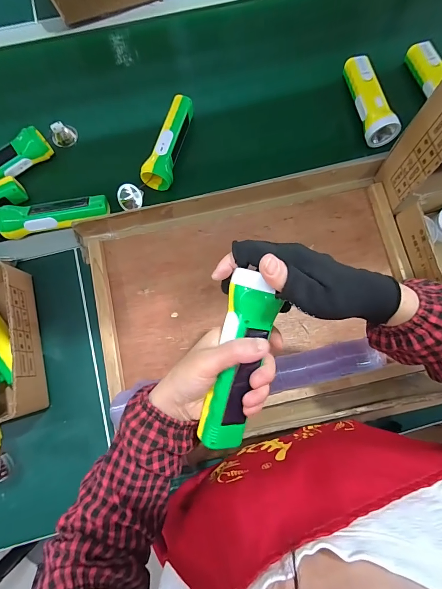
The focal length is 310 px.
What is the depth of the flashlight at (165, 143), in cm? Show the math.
Edge pixels: (181, 94), (152, 189)
Actual size ~ 17.1 cm
Size in pixels = sqrt((181 - 152)**2 + (189 - 94)**2) = 99 px
Distance from the camera = focal length * actual size / size in pixels = 310 * 17.1 / 99 = 53.5 cm
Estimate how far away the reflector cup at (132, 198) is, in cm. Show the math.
Edge pixels: (130, 183), (130, 210)
Actual size ~ 4.6 cm
Size in pixels = 210 - 183 = 27 px
Distance from the camera = focal length * actual size / size in pixels = 310 * 4.6 / 27 = 52.8 cm
